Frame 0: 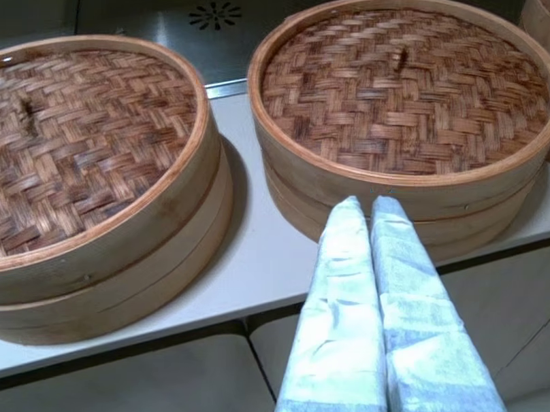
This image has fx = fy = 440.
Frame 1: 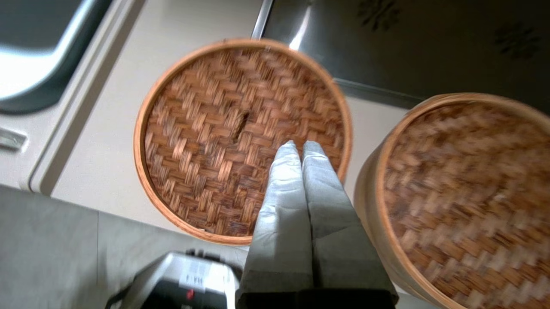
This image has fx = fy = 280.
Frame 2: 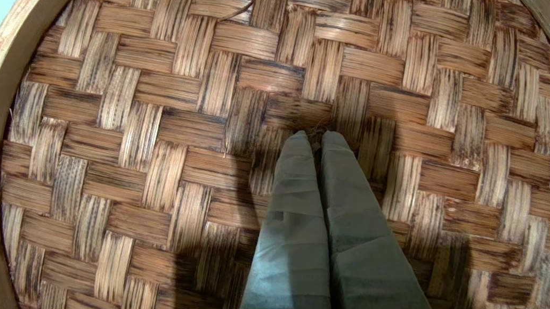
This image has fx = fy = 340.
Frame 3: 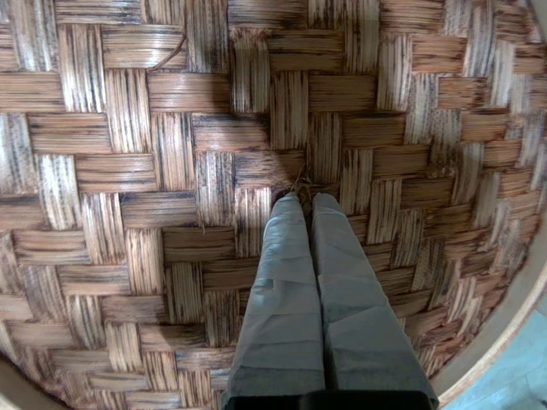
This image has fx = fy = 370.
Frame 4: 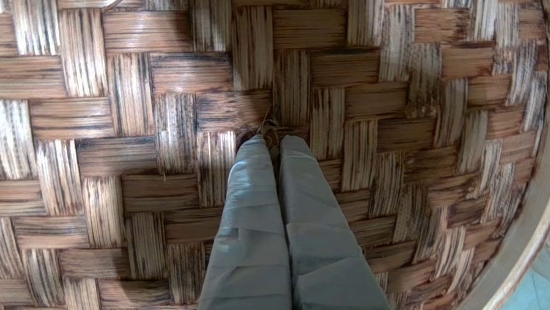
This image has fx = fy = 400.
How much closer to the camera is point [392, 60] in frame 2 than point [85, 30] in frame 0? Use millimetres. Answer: 485 millimetres
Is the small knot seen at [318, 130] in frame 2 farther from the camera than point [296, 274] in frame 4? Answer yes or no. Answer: Yes
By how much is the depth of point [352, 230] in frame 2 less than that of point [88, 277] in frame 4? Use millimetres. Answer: 50 millimetres
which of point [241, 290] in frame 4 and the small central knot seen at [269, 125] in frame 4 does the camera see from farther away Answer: The small central knot seen at [269, 125] in frame 4
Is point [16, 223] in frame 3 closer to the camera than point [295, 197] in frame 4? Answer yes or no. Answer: No
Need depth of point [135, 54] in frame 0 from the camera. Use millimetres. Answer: 404 millimetres
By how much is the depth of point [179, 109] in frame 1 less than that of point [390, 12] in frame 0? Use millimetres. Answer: 55 millimetres
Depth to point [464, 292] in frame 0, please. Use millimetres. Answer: 413 millimetres
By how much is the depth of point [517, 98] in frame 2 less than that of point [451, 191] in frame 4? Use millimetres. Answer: 29 millimetres
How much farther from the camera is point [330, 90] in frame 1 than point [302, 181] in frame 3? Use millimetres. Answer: 200 millimetres
